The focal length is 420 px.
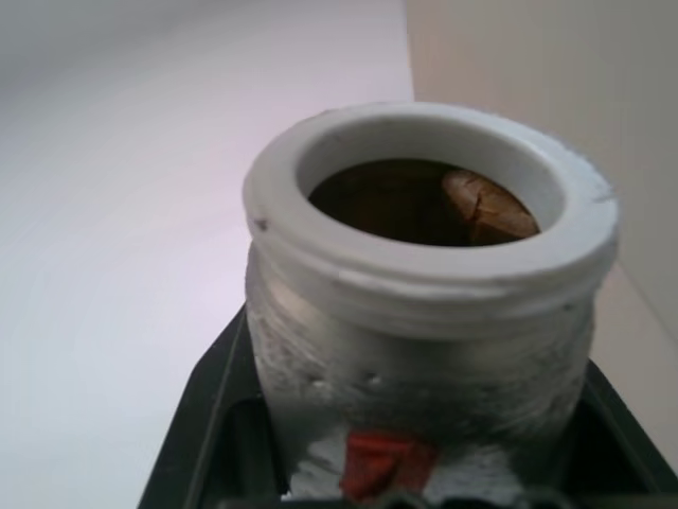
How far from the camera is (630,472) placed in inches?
2.28

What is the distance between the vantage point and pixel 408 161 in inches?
2.59

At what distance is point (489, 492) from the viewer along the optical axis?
63 mm

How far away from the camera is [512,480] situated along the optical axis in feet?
0.21

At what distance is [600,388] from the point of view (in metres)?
0.07

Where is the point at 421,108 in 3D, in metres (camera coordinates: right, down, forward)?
(0.012, -0.022, 0.063)

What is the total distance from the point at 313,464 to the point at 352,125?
0.168ft

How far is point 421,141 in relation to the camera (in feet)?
0.21

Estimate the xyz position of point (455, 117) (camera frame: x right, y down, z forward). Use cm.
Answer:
(1.7, -2.1, 6.2)

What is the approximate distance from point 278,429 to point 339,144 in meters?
0.04

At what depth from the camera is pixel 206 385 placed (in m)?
0.06

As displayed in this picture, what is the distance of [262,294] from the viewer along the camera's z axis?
0.186ft

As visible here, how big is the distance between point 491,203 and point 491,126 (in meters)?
0.01
